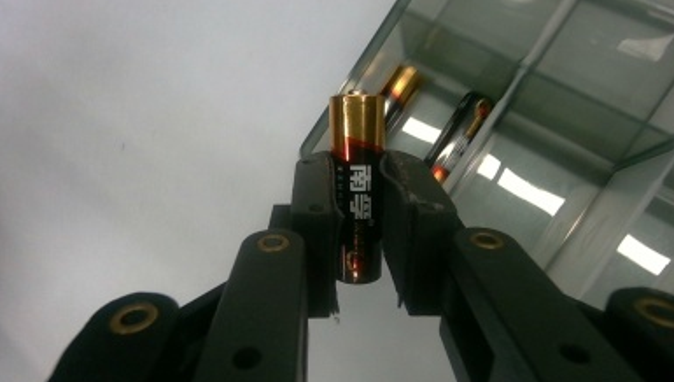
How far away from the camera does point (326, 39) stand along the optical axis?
0.185 metres

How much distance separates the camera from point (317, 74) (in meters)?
0.184

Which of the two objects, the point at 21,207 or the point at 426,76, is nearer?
the point at 426,76

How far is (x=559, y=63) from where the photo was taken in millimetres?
158

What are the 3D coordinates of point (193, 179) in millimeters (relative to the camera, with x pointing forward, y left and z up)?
(192, 73, 6)

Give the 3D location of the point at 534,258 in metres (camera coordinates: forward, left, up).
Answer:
(0.151, -0.078, -0.027)

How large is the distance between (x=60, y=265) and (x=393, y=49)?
0.682ft

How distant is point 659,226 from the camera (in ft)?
0.466

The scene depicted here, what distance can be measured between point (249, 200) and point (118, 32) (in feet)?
0.440

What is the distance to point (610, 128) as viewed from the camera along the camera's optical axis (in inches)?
4.86

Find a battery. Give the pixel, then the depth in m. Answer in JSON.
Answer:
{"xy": [358, 169], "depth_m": 0.094}

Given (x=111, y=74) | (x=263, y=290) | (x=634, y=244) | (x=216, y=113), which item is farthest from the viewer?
(x=111, y=74)

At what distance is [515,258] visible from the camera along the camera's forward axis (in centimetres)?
6.8

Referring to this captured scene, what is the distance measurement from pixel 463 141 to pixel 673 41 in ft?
0.298

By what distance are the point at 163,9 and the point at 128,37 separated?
26mm

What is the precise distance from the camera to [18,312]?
209 mm

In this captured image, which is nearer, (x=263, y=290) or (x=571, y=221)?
(x=263, y=290)

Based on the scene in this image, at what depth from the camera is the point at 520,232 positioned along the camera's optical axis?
0.153 meters
